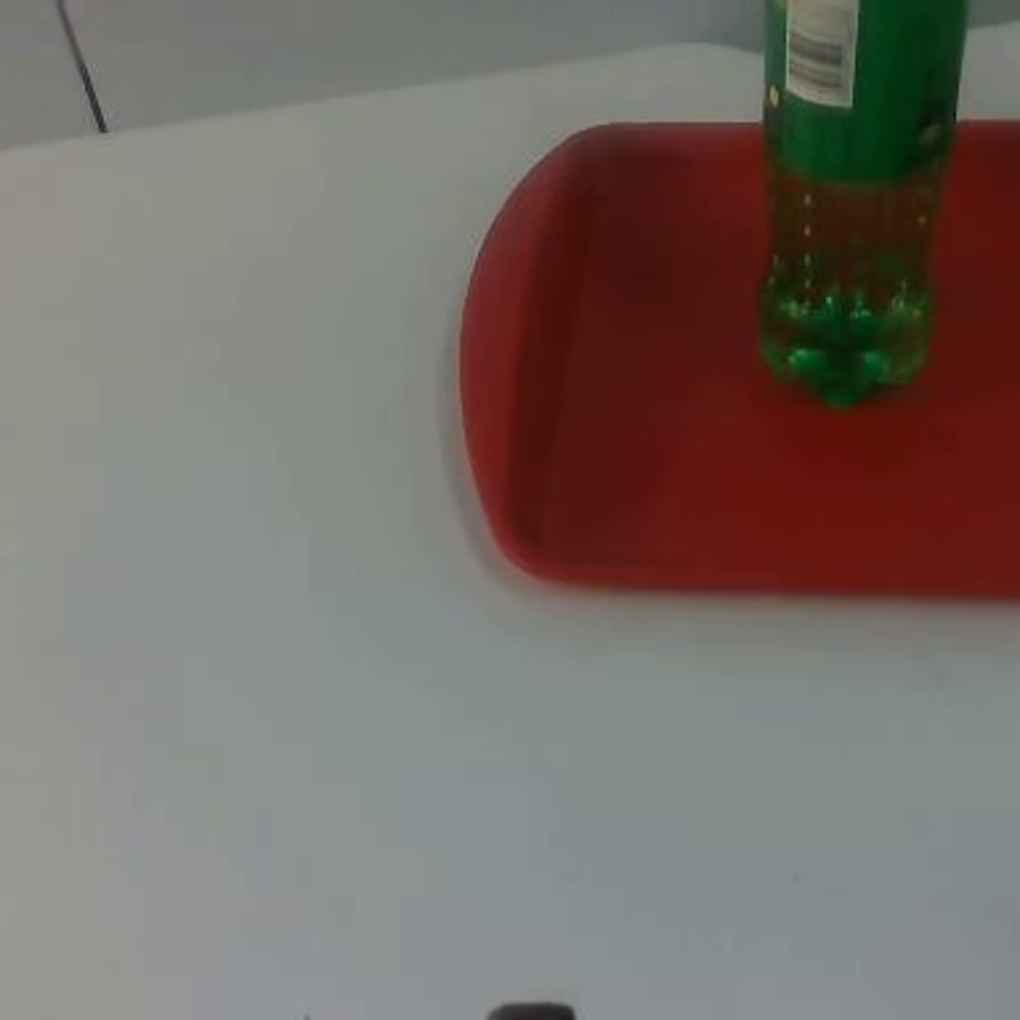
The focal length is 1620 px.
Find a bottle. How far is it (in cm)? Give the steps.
Position in the image: (861, 73)
Opposite edges: (769, 201), (939, 203)
Apparent size = √((939 − 769)² + (203 − 201)²) = 170 px
Physical size ≈ 5.4 cm
Depth = focal length × physical size / apparent size = 1620 × 5.4 / 170 = 51.5 cm
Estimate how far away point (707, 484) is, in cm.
55.5
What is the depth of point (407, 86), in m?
0.73
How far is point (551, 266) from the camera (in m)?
0.61
